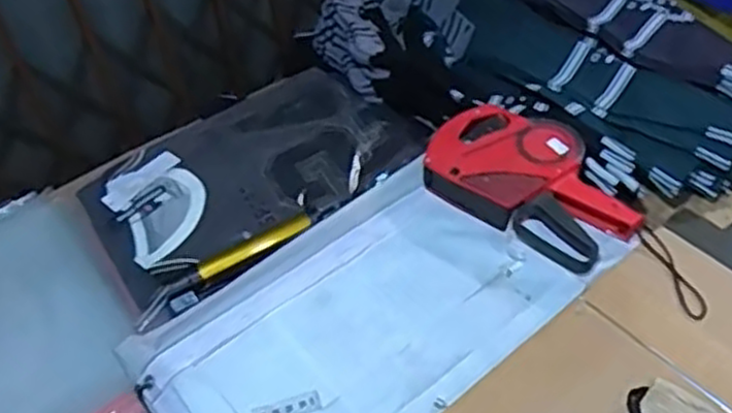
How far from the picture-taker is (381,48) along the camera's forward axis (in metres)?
1.027

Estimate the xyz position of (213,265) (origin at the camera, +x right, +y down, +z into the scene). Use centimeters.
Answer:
(-16.5, 6.4, 82.8)

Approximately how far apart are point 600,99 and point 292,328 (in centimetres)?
53.5

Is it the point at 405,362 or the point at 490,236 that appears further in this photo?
the point at 490,236

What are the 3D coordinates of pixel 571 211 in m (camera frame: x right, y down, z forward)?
(0.212, 0.005, 0.789)

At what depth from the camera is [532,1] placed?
3.656ft

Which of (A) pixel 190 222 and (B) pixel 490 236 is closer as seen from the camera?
(B) pixel 490 236

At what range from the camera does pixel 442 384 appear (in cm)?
68.3

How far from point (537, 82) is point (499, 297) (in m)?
0.397

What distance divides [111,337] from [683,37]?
2.699 feet

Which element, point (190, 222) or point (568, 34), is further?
point (568, 34)

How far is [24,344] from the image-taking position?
85.3cm

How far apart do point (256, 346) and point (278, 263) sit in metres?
0.106

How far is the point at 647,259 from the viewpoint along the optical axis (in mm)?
743

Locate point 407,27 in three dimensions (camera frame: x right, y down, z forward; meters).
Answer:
(0.063, -0.268, 1.148)

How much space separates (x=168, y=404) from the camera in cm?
69.0

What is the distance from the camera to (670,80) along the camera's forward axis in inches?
39.43

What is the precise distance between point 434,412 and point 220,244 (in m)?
0.330

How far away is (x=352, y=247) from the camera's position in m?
0.794

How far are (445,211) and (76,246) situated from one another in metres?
0.452

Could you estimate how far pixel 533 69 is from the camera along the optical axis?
3.433ft

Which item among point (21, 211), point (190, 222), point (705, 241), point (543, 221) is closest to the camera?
point (543, 221)

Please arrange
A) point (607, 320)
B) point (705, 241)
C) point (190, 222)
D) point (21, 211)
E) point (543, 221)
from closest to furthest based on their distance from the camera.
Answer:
1. point (607, 320)
2. point (543, 221)
3. point (190, 222)
4. point (21, 211)
5. point (705, 241)
